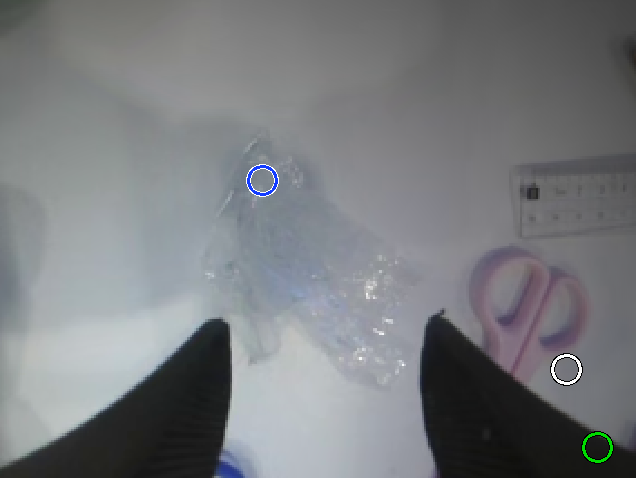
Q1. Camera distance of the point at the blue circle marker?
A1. Roughly 16.2cm

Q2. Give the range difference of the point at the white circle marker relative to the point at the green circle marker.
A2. Roughly 12.6cm

